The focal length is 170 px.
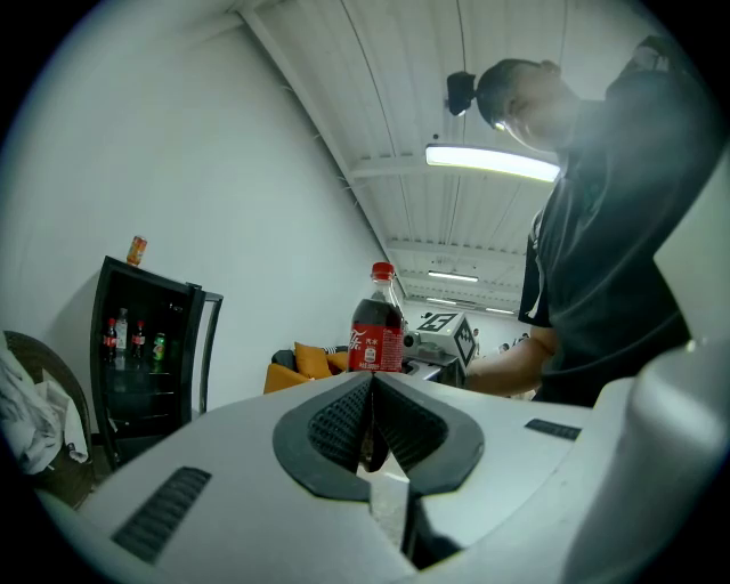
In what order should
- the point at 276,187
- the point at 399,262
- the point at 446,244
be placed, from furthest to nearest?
the point at 399,262 > the point at 446,244 > the point at 276,187

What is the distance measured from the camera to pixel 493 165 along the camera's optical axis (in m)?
1.04

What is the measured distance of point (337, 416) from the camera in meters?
0.07

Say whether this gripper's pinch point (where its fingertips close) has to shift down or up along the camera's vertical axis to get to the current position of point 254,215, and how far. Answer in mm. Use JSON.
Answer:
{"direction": "up", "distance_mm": 599}

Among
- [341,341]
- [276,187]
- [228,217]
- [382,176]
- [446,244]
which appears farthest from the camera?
[446,244]

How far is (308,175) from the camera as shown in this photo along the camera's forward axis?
1455 millimetres

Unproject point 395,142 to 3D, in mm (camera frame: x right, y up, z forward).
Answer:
(287, 1567, 1473)

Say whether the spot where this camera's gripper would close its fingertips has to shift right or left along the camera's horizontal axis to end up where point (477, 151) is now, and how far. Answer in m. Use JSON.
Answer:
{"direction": "right", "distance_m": 0.856}

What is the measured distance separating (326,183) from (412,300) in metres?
4.79

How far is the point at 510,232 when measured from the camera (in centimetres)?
222.8

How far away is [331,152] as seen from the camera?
5.488ft

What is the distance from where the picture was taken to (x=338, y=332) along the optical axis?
2.46 metres

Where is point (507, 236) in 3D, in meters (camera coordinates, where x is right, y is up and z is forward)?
(2.327, 0.897, 2.354)

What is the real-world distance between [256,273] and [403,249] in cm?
287.4

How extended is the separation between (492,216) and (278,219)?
271.5 cm

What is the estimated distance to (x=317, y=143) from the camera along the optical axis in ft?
4.75

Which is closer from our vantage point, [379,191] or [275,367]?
[275,367]

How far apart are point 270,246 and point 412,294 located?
5.12 metres

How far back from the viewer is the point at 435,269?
4.31 metres

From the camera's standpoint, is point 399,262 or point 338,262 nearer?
point 338,262

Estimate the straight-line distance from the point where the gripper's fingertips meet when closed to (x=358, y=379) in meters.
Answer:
0.02

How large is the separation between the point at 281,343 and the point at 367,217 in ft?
7.29

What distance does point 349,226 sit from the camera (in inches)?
93.25

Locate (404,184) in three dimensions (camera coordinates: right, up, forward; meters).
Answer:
(0.481, 1.406, 2.044)

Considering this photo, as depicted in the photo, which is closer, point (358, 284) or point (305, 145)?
point (305, 145)

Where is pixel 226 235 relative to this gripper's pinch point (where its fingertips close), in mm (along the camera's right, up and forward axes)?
(-915, 404, 783)

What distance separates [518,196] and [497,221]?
57.3cm
